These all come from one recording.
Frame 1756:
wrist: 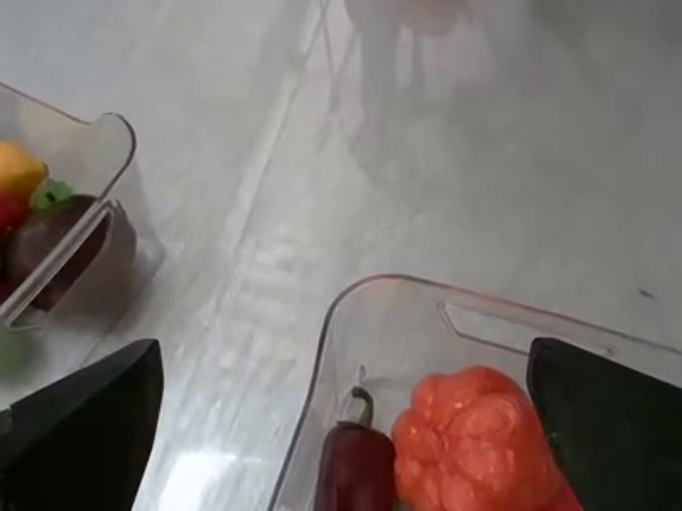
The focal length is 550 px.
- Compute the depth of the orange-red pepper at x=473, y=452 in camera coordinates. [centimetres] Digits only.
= 23.4
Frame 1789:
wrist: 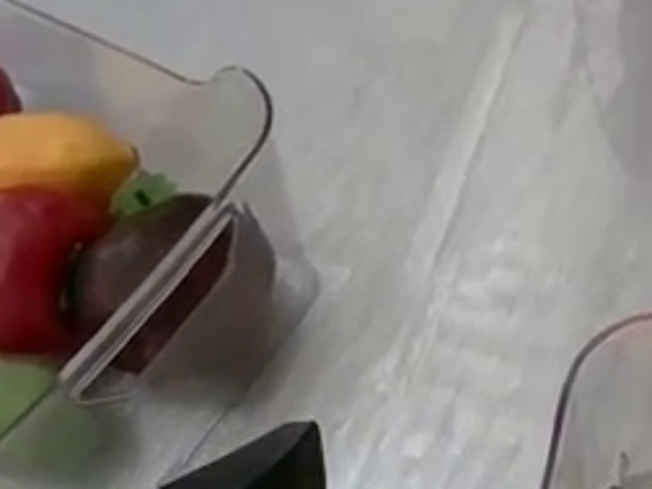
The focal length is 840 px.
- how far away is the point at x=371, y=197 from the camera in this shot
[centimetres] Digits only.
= 41.5
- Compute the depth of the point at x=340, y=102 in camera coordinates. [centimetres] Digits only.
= 45.2
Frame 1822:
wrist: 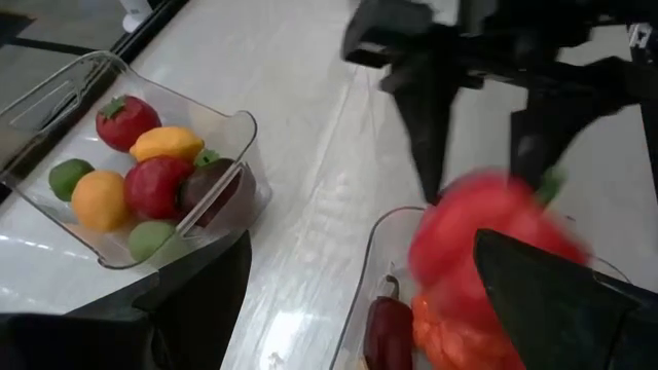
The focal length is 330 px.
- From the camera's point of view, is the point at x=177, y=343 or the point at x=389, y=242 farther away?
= point at x=389, y=242
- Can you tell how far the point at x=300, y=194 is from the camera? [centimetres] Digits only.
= 38.8
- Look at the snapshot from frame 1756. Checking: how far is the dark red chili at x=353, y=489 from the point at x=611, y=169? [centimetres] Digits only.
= 30.6
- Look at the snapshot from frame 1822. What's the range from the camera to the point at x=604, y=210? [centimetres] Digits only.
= 34.8
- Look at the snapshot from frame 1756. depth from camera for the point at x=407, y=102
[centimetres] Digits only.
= 45.3
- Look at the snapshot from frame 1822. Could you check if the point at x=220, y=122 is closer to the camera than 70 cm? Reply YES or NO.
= YES.
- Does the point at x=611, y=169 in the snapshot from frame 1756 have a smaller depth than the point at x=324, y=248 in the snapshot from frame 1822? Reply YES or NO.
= NO.
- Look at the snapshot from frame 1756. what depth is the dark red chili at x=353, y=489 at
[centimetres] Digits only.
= 27.3
